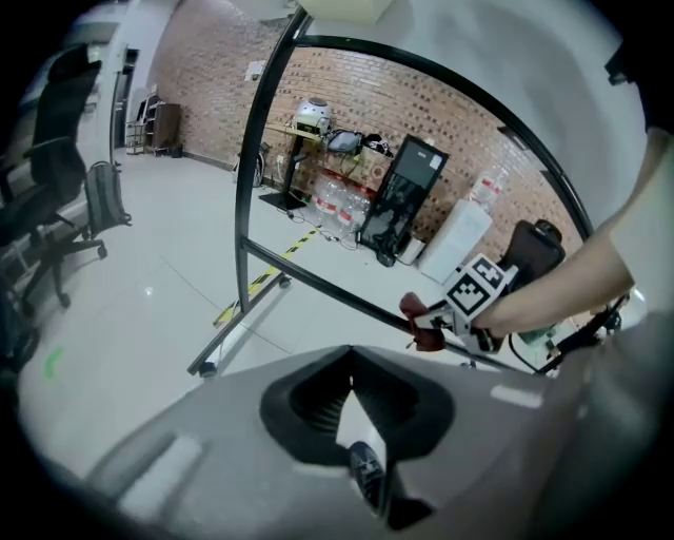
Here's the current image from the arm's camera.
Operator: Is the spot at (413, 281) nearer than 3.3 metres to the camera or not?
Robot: Yes
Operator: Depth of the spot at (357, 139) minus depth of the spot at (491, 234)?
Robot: -0.42 metres
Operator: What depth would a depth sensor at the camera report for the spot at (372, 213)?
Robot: 1.31 metres
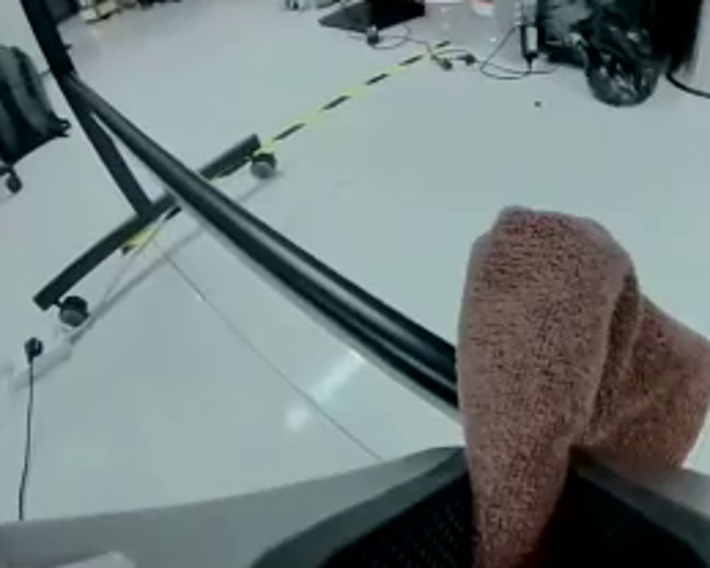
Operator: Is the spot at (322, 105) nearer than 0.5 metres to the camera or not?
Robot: No
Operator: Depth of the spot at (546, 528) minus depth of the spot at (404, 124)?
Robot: -0.90 metres
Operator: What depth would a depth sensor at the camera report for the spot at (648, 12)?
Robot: 0.74 metres
